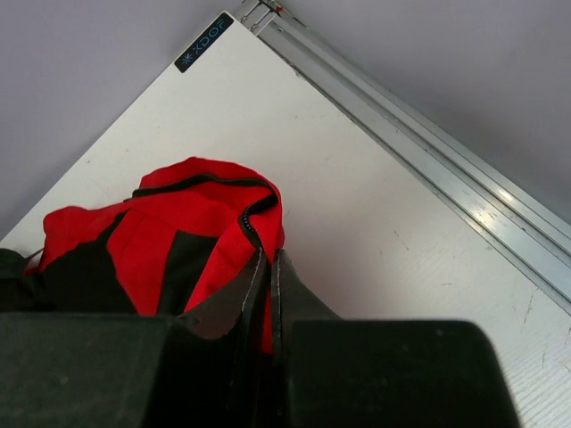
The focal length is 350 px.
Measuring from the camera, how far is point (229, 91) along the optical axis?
47.8cm

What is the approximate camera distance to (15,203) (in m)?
0.56

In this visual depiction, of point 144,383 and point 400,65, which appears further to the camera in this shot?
point 400,65

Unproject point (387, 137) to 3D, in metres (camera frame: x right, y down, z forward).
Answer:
(0.112, -0.090, 0.385)

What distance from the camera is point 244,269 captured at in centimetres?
11.9

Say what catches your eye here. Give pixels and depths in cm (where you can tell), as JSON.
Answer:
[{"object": "aluminium rail", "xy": [428, 134], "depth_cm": 37.1}, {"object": "dark zipper teeth", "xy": [245, 218]}, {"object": "jacket", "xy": [179, 215]}]

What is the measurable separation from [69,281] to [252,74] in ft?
1.19

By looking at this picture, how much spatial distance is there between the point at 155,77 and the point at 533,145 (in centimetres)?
51.2

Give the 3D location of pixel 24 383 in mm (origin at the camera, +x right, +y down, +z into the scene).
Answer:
(-23, 15, 31)

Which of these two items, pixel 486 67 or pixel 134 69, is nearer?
pixel 486 67

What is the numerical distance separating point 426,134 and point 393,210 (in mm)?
95

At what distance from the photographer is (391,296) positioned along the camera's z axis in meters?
0.33

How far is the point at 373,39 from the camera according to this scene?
0.36 meters

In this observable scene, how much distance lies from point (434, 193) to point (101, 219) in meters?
0.41

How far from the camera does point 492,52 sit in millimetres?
238

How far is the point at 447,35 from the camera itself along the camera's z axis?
264mm

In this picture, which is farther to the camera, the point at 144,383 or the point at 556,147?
the point at 556,147

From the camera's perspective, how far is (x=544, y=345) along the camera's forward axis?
0.28 metres
